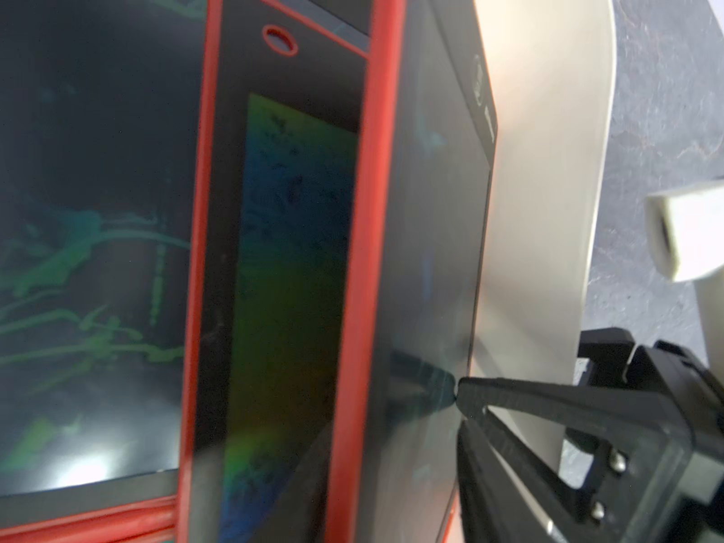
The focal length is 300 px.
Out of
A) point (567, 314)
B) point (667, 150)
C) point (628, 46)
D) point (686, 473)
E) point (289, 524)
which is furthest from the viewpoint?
point (667, 150)

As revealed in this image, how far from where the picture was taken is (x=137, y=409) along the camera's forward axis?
131 mm

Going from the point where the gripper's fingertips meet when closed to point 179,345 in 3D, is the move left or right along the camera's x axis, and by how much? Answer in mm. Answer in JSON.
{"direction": "left", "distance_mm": 85}

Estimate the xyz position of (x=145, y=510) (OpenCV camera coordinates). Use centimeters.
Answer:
(-8.2, 8.6, 12.8)

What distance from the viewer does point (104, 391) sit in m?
0.126

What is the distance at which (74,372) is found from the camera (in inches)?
4.80

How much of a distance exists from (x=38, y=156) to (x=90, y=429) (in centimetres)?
9.2

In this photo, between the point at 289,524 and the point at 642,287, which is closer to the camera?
the point at 289,524

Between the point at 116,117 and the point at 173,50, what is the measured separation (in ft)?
0.104

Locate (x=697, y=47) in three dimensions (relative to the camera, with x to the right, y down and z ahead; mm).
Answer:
(409, -256, 326)

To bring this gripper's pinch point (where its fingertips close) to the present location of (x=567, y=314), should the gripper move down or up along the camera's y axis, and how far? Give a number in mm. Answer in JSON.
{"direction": "up", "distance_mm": 30}

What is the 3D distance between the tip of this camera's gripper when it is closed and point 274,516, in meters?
0.043

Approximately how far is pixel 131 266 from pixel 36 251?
2.5 centimetres

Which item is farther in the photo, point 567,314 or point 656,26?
point 656,26

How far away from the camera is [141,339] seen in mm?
129

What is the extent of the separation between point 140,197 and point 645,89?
1.416 ft

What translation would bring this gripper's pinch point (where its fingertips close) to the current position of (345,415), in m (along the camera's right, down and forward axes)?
(-0.013, -0.026, -0.042)

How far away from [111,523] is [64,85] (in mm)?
145

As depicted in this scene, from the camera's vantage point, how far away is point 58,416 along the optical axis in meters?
0.121

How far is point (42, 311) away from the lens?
0.117m

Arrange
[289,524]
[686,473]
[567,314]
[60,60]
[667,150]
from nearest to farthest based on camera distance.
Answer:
[289,524], [686,473], [60,60], [567,314], [667,150]

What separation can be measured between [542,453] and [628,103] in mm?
322

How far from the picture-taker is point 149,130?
12.4 centimetres

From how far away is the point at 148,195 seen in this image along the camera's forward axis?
126mm

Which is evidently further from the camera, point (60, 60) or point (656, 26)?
point (656, 26)

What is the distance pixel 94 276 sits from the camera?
122 millimetres

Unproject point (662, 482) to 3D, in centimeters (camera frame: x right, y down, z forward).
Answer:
(9.7, 6.4, 8.9)
